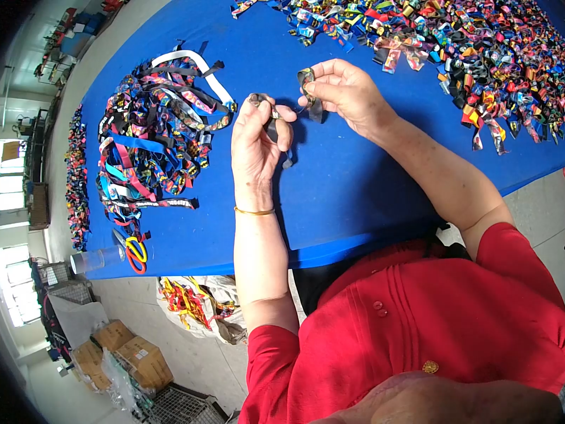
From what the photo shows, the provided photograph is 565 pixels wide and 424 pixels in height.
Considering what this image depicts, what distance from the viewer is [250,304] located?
35.1cm

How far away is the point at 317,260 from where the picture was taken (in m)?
0.440

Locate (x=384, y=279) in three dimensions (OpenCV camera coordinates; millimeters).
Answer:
(134, 91, 255)

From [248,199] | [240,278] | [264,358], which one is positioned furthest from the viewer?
[240,278]

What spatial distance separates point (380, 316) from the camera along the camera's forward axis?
0.225 m

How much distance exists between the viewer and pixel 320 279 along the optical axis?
45.9cm

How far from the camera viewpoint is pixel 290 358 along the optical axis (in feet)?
0.802

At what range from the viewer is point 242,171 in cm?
29.9

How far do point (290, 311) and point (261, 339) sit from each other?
0.297ft

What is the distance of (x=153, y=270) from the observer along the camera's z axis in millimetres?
520

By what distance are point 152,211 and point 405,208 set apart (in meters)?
0.577

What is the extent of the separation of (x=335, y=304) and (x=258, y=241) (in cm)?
15.3

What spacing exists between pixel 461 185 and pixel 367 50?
0.293 metres

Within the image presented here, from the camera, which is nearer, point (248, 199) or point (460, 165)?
point (460, 165)

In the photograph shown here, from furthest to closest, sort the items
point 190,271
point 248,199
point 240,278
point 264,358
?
point 190,271 → point 240,278 → point 248,199 → point 264,358

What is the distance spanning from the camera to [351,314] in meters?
0.241

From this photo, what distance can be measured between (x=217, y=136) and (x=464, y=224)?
18.58 inches

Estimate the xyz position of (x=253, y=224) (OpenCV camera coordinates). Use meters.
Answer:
(-0.045, 0.020, 0.335)

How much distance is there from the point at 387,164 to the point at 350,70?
0.163 metres

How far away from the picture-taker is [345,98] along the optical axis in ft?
0.746

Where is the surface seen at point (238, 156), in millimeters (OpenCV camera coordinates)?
(-60, -75, 286)

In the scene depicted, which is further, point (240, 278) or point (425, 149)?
point (240, 278)
